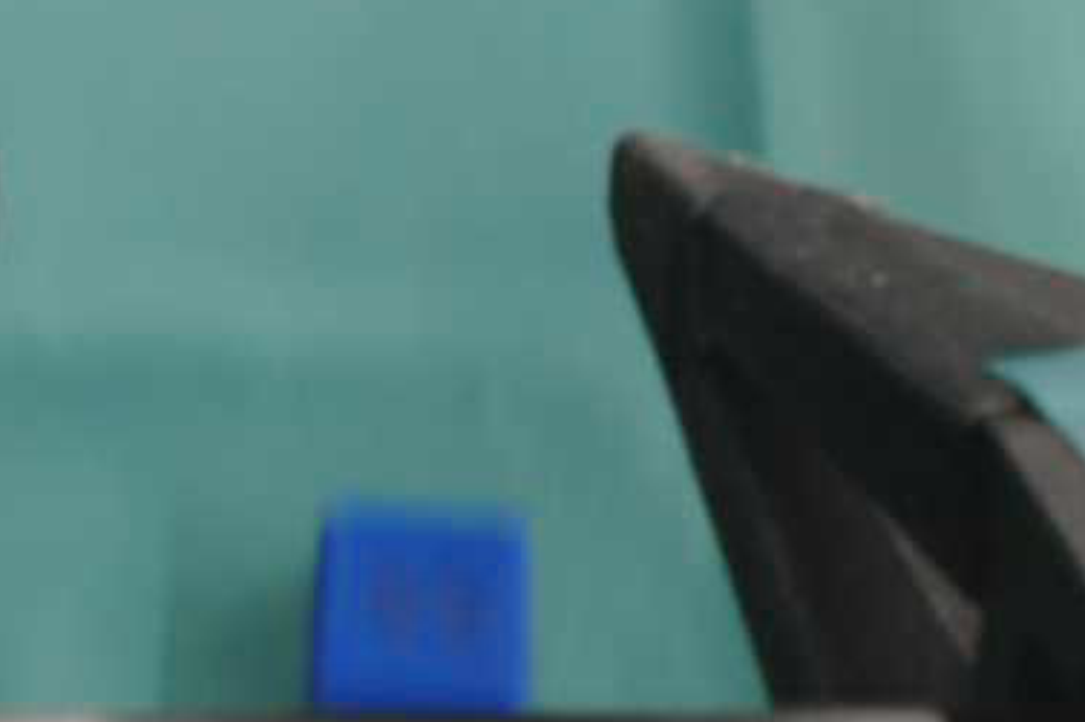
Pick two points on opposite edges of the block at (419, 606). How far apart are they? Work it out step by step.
Physical span ≈ 3.9 cm
Edge pixels: (315, 606), (528, 606)
Apparent span = 528 - 315 = 213 px
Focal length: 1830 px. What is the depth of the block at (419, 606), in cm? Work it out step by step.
Distance from the camera = focal length · physical span / apparent span = 1830 · 3.9 / 213 = 33.5 cm
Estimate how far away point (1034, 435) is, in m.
0.093
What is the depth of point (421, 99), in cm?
44.7
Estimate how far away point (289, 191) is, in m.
0.432
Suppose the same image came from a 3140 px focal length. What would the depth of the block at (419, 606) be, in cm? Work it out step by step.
Distance from the camera = focal length · physical span / apparent span = 3140 · 3.9 / 213 = 57.5 cm
